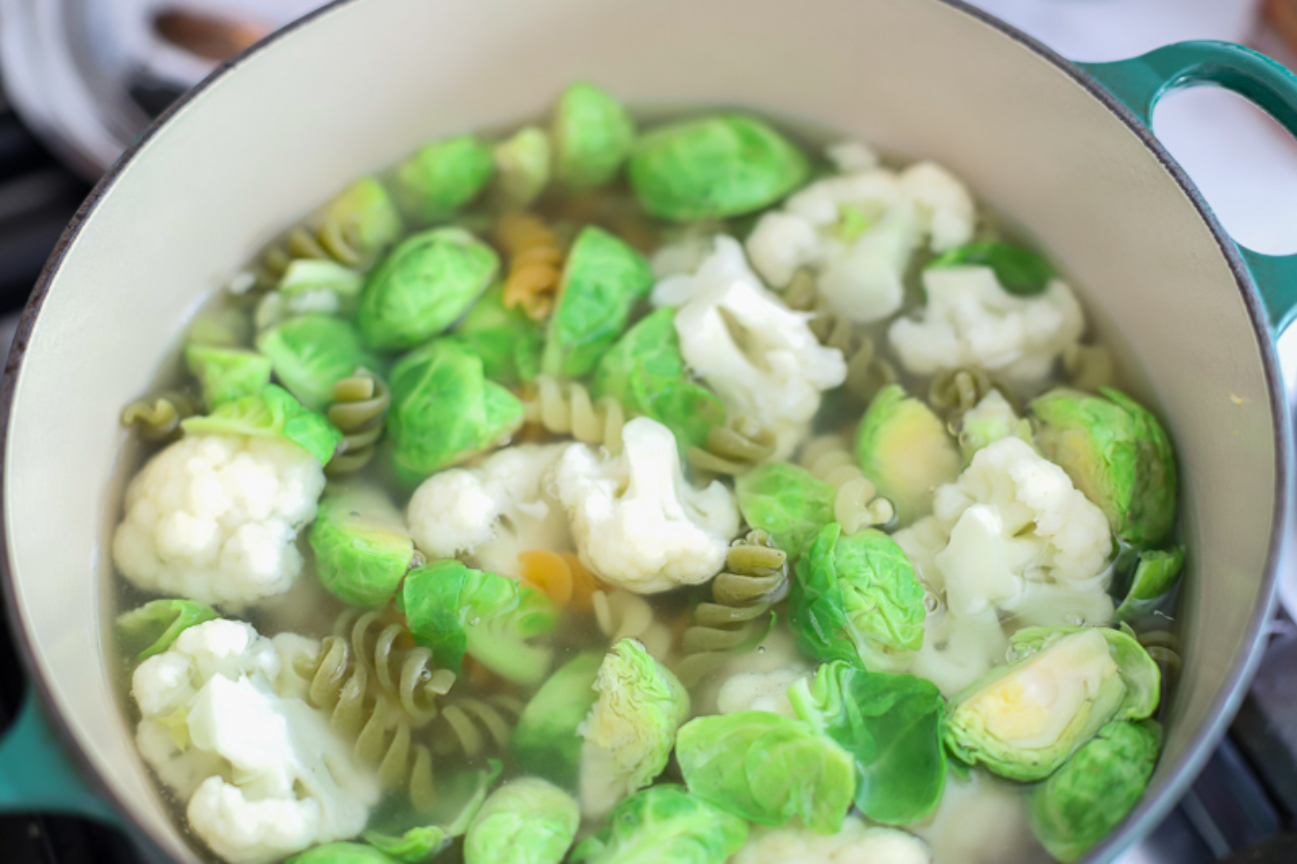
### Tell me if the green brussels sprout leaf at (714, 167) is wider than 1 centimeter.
Yes

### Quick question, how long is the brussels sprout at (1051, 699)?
3.9 centimeters

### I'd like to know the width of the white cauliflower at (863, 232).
5.0 centimeters

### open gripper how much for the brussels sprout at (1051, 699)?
2.3 centimeters

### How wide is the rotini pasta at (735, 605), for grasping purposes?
1.2 centimeters

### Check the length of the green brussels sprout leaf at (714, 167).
4.0 centimeters

